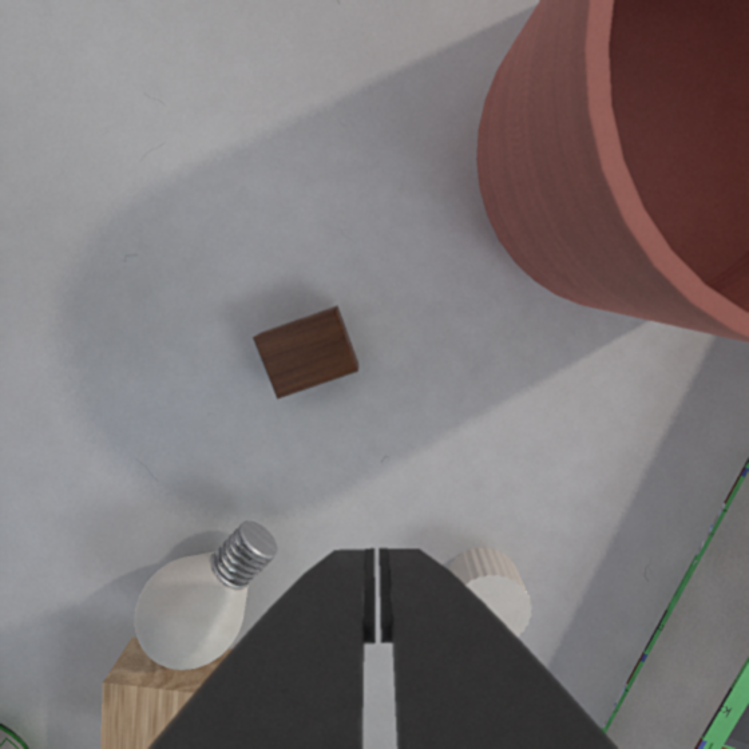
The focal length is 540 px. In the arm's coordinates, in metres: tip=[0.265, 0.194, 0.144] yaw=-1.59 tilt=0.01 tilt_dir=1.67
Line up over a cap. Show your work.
Cap: at (495, 585)
Going straight down, the gripper lands at: (377, 459)
Error right in the image ~ 0.035 m
Error up in the image ~ -0.033 m
Image right, in the arm's axes = (cos(yaw), sin(yaw)) = (cos(-1.59), sin(-1.59)) = (-0.019, -1.000)
Image up, in the arm's axes = (-sin(yaw), cos(yaw)) = (1.000, -0.019)
Move = error right * image right + error up * image up = 0.035 * (-0.019, -1.000) + (-0.033) * (1.000, -0.019) = (-0.034, -0.034) m
Target = tip + move = (0.265, 0.194) + (-0.034, -0.034) = (0.231, 0.160) m
Distance to move = sqrt((-0.034)**2 + (-0.034)**2) = 0.048 m
Lined up before the move (within 0.02 m)? 0.048 >= 0.02, so no
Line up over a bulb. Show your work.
Bulb: at (201, 599)
Going straight down, the gripper lands at: (377, 459)
Error right in the image ~ -0.048 m
Error up in the image ~ -0.031 m
Image right, in the arm's axes = (cos(yaw), sin(yaw)) = (cos(-1.59), sin(-1.59)) = (-0.019, -1.000)
Image up, in the arm's axes = (-sin(yaw), cos(yaw)) = (1.000, -0.019)
Move = error right * image right + error up * image up = -0.048 * (-0.019, -1.000) + (-0.031) * (1.000, -0.019) = (-0.030, 0.049) m
Target = tip + move = (0.265, 0.194) + (-0.030, 0.049) = (0.235, 0.243) m
Distance to move = sqrt((-0.030)**2 + 0.049**2) = 0.057 m
Lined up before the move (within 0.02 m)? 0.057 >= 0.02, so no
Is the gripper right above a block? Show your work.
Block: at (306, 352)
Going straight down, the gripper lands at: (377, 459)
Error right in the image ~ -0.019 m
Error up in the image ~ 0.036 m
Image right, in the arm's axes = (cos(yaw), sin(yaw)) = (cos(-1.59), sin(-1.59)) = (-0.019, -1.000)
Image up, in the arm's axes = (-sin(yaw), cos(yaw)) = (1.000, -0.019)
Move = error right * image right + error up * image up = -0.019 * (-0.019, -1.000) + 0.036 * (1.000, -0.019) = (0.036, 0.018) m
Target = tip + move = (0.265, 0.194) + (0.036, 0.018) = (0.301, 0.212) m
Distance to move = sqrt(0.036**2 + 0.018**2) = 0.040 m
Lined up (within 0.02 m)? 0.040 >= 0.02, so no
